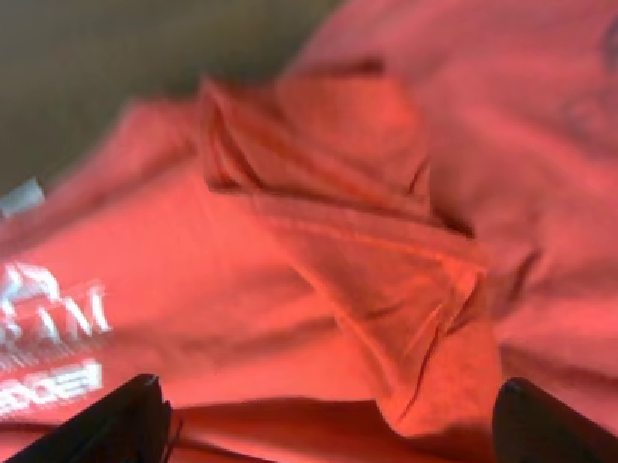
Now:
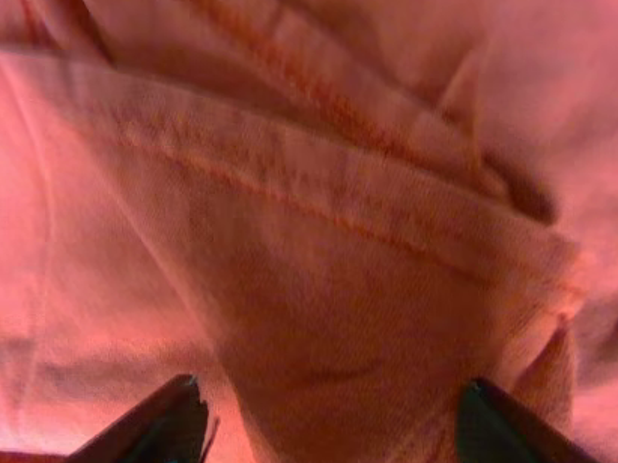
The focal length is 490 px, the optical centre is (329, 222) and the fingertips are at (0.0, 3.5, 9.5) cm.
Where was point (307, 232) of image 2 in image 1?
[365, 253]
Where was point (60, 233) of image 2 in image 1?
[234, 281]
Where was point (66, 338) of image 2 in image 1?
[244, 330]
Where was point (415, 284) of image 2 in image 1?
[413, 267]
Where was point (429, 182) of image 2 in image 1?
[413, 225]
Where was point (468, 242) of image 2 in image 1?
[432, 247]
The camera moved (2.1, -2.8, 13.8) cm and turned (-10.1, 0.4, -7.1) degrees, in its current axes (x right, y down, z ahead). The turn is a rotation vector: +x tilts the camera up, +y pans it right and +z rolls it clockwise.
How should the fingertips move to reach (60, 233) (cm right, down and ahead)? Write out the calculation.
In image 1: (234, 281)
Lens distortion: small
With the camera's turn undone = (234, 281) rotated by (10.1, -0.4, 7.1) degrees = (230, 182)
Disparity in x = 230 - 60 = 170 px
Pixels from centre = 230 - 329 = -99 px
Depth = (focal length * move right - pixels from centre * move ahead) / disparity = (490 * 2.1 - (-99) * 13.8) / 170 = (1029 - (-1366.2)) / 170 = 2395.2 / 170 = 14.1 cm
Right of the camera = (x - centre x) * depth / focal length = (60 - 329) * 14.1 / 490 = -7.7 cm
Down from the camera = (y - centre y) * depth / focal length = (233 - 222) * 14.1 / 490 = 0.3 cm
From the fingertips = (right, down, depth) - fingertips = (-7.7, 0.3, 14.1) - (0.0, 3.5, 9.5) = (-7.7, -3.2, 4.6) cm
Is that point where the fingertips would close? no
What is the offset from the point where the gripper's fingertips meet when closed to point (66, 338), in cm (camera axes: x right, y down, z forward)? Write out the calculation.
In image 1: (244, 330)
Lens distortion: small
With the camera's turn undone = (244, 330) rotated by (10.1, -0.4, 7.1) degrees = (235, 231)
Disparity in x = 235 - 66 = 169 px
Pixels from centre = 235 - 329 = -94 px
Depth = (focal length * move right - pixels from centre * move ahead) / disparity = (490 * 2.1 - (-94) * 13.8) / 169 = (1029 - (-1297.2)) / 169 = 2326.2 / 169 = 13.8 cm
Right of the camera = (x - centre x) * depth / focal length = (66 - 329) * 13.8 / 490 = -7.4 cm
Down from the camera = (y - centre y) * depth / focal length = (338 - 222) * 13.8 / 490 = 3.3 cm
From the fingertips = (right, down, depth) - fingertips = (-7.4, 3.3, 13.8) - (0.0, 3.5, 9.5) = (-7.4, -0.2, 4.3) cm
Is that point where the fingertips would close? no
